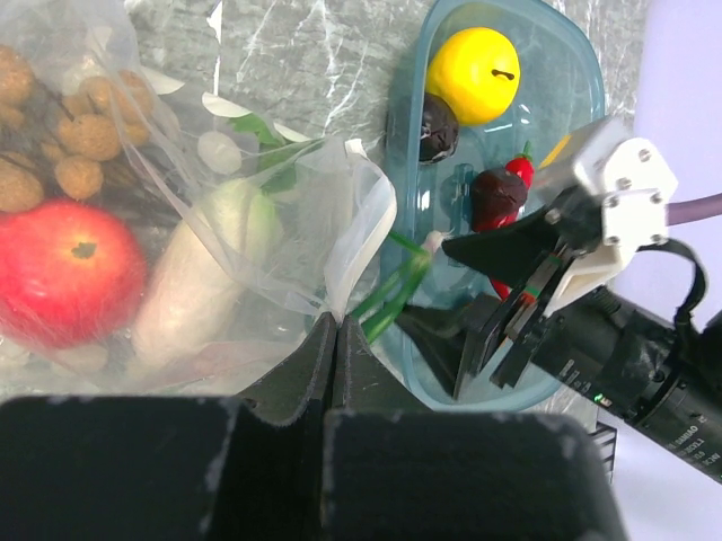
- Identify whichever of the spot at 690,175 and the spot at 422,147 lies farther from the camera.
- The spot at 690,175
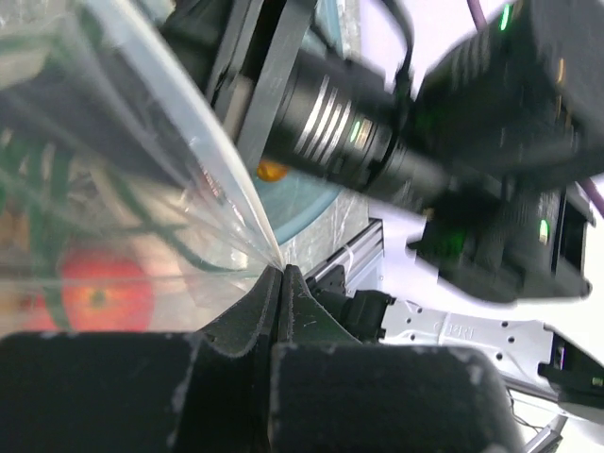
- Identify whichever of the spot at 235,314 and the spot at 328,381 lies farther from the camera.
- The spot at 235,314
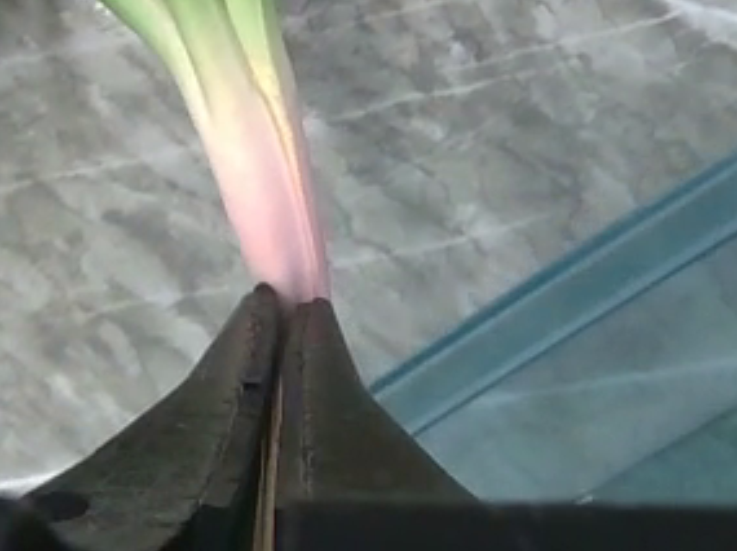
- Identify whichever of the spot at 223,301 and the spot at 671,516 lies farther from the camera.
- The spot at 223,301
